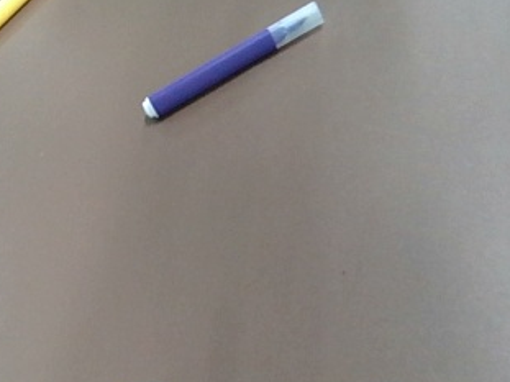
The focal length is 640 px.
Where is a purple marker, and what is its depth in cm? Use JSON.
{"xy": [182, 90], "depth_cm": 42.3}
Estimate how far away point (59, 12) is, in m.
0.544
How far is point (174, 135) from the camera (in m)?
0.419
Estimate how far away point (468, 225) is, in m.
0.314
